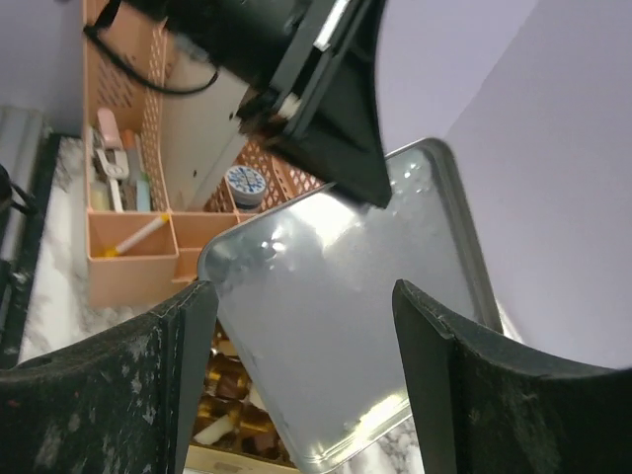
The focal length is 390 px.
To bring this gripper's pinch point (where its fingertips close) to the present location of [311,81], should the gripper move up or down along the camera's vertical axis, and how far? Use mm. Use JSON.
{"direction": "up", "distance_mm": 97}

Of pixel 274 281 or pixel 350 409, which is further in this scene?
pixel 350 409

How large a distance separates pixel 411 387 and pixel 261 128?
14.4 centimetres

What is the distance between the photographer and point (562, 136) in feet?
2.091

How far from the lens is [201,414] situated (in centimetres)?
37.4

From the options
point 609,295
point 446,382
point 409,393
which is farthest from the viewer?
point 609,295

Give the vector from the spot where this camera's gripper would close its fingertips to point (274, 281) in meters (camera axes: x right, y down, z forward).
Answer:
(-0.022, 0.006, 0.088)

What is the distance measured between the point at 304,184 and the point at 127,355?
58.4 centimetres

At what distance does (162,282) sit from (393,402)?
28.0 centimetres

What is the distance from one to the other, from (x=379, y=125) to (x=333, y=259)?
3.39 inches

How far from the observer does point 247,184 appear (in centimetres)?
54.8

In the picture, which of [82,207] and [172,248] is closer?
[172,248]

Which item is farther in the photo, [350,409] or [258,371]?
[350,409]

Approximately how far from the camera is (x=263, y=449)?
14.05 inches

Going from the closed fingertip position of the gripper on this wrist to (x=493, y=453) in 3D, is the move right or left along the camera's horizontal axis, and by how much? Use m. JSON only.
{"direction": "right", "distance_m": 0.036}

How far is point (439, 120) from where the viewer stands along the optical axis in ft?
2.734

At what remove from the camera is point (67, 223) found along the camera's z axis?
47.8 cm

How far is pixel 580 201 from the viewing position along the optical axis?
2.002 feet

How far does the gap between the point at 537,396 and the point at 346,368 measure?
0.743 feet

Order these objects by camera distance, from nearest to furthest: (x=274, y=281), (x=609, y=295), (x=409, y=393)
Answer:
(x=409, y=393) → (x=274, y=281) → (x=609, y=295)

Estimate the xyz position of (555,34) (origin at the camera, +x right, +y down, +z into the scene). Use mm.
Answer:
(404, -352, 654)

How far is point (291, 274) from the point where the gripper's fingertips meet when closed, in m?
0.092

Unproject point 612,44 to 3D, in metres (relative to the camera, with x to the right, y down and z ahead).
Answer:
(0.442, -0.293, 0.576)

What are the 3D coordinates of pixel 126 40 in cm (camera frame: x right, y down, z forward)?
(-25.8, -26.7, 51.3)

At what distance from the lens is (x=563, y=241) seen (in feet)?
2.070

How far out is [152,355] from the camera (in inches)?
3.64

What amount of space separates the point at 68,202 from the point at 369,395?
1.489ft
